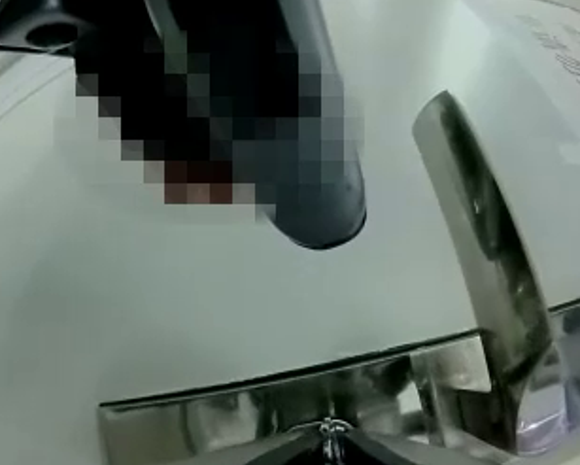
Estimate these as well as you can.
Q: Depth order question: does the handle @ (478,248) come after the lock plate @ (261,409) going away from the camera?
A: no
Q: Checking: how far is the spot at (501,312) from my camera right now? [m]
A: 0.070 meters
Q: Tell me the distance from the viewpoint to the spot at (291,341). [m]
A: 0.140 meters
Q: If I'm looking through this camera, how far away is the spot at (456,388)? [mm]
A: 102 millimeters
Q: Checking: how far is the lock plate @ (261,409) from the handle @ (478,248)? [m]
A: 0.122 meters
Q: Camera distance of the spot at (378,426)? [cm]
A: 10.8 centimeters
